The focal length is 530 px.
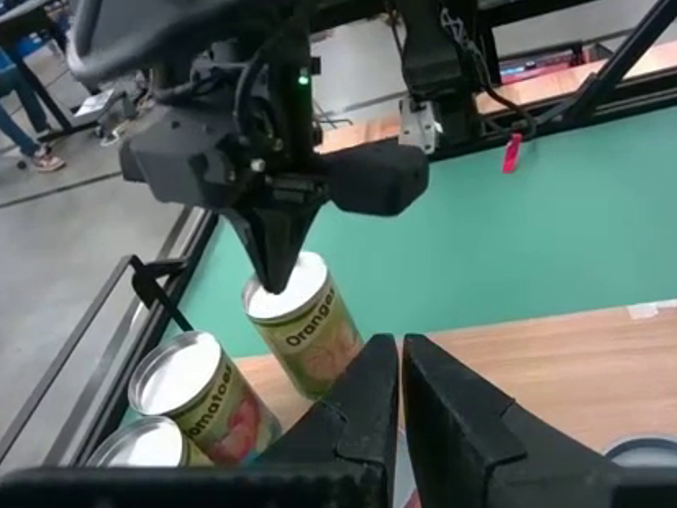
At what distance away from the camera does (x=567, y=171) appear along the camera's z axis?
585mm

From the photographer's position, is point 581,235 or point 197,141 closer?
point 197,141

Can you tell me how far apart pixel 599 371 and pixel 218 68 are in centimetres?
30.5

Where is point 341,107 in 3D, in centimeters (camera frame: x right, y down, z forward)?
(1.9, -77.4, 281.8)

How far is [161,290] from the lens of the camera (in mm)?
646

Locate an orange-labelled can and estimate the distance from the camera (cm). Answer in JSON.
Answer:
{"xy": [308, 335], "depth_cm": 36.3}

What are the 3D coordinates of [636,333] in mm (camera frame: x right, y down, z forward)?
(208, 55, 363)

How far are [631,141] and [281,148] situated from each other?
1.545 feet

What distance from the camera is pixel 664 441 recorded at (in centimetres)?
25.0

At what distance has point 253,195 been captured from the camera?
0.316 metres

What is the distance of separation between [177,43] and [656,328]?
0.347 m

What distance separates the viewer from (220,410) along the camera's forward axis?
34.6 centimetres

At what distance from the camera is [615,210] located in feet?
1.696

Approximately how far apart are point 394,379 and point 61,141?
5.161 metres

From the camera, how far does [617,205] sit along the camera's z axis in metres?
0.520

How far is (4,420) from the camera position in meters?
2.063

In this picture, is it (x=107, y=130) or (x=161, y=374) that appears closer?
(x=161, y=374)

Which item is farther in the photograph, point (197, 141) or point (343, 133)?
point (343, 133)
